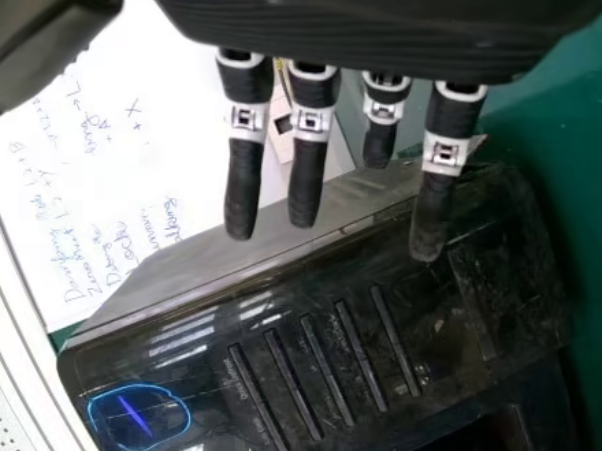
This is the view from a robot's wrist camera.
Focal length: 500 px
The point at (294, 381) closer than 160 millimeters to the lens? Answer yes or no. No
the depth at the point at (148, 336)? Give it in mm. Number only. 220
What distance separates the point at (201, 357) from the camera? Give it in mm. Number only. 221
